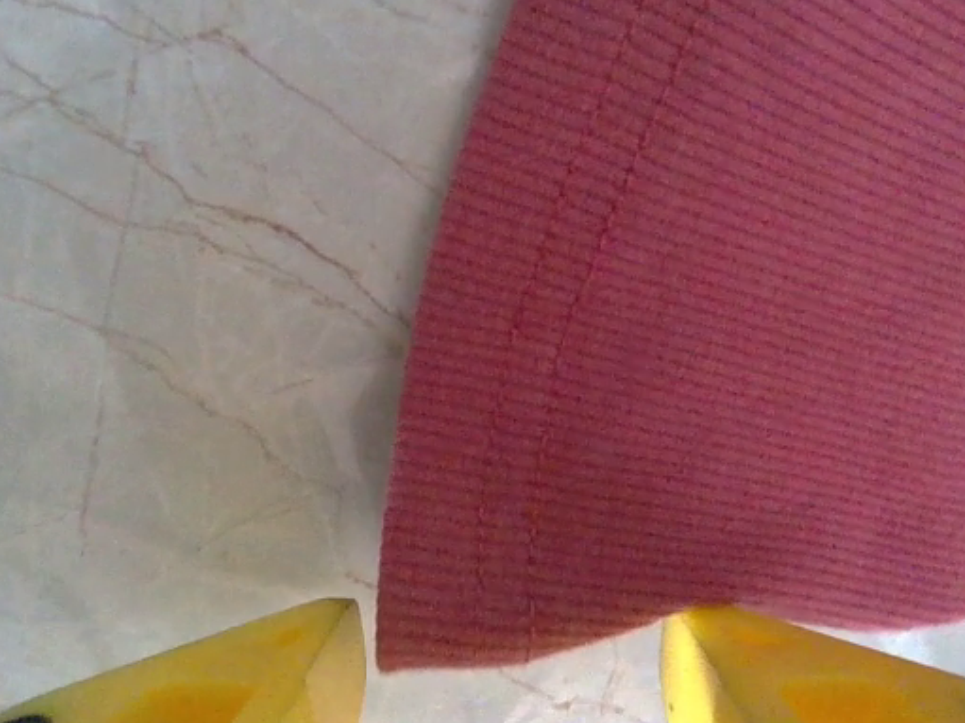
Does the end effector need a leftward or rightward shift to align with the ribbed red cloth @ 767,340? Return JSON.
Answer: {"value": "right"}
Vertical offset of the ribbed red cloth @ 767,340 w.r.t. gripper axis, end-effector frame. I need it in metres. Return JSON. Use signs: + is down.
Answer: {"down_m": -0.033}
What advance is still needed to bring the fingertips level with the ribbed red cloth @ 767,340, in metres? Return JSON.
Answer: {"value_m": 0.016}
